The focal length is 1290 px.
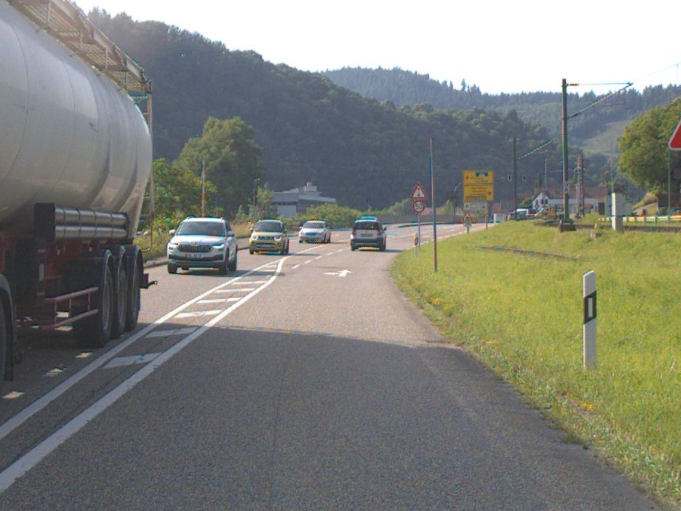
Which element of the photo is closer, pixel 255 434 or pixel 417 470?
pixel 417 470

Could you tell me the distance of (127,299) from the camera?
18.5 m

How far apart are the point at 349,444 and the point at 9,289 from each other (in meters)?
3.56

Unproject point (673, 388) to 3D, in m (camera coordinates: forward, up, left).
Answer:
(10.13, -0.99, -2.59)

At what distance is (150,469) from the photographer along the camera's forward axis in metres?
8.07

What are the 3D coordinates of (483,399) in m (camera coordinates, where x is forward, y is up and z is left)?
(11.56, -1.22, -1.27)

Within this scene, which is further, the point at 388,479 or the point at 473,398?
the point at 473,398

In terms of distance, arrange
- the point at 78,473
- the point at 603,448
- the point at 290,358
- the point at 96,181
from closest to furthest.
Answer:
1. the point at 78,473
2. the point at 603,448
3. the point at 290,358
4. the point at 96,181

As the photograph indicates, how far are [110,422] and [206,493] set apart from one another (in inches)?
114

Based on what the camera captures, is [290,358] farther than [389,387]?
Yes

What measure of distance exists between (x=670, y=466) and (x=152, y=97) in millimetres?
15564

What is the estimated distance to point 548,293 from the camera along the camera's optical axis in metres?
22.4

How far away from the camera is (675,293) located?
19169 mm

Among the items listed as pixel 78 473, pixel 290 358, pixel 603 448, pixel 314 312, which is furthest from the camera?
pixel 314 312

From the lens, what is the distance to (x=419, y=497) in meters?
7.35

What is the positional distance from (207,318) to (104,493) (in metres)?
13.2

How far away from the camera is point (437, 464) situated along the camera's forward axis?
8370mm

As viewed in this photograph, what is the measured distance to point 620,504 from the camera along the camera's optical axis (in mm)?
7289

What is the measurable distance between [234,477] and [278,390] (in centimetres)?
408

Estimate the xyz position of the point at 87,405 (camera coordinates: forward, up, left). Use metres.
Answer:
(10.69, -1.18, 2.10)

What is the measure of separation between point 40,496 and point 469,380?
253 inches

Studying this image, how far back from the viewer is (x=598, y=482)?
312 inches

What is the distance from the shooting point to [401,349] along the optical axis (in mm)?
16151
